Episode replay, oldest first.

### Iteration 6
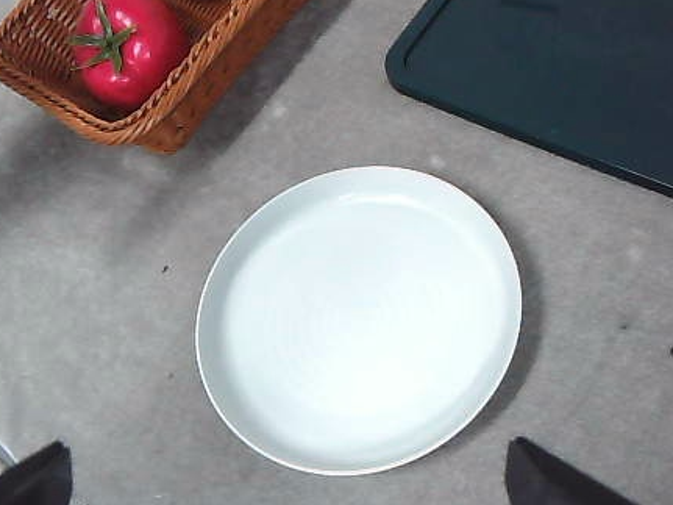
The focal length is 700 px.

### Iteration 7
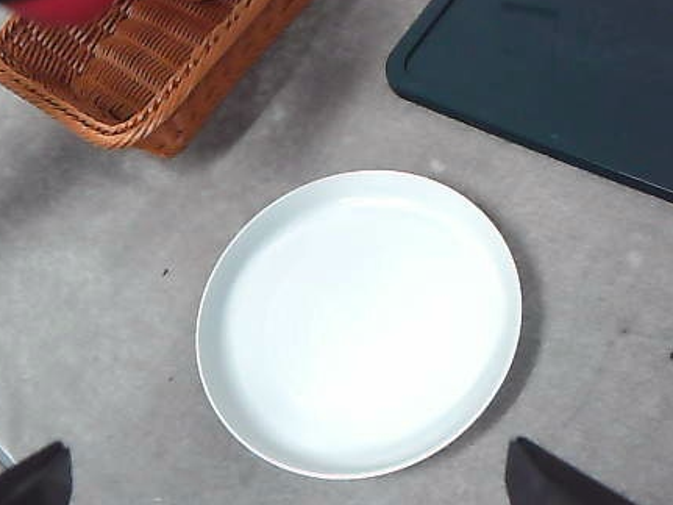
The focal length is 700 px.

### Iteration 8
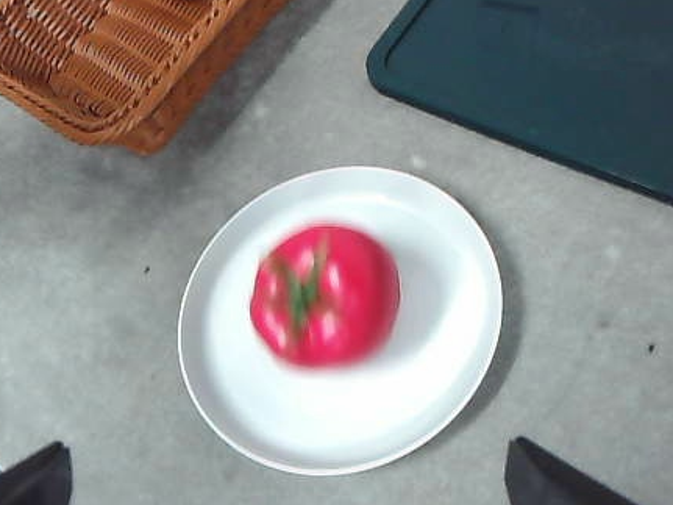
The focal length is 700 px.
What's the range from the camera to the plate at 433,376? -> 0.372 m.
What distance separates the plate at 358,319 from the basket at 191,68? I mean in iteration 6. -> 0.195 m.
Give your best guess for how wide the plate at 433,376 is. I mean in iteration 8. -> 0.186 m.
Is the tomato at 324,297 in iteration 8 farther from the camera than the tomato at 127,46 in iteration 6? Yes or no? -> No.
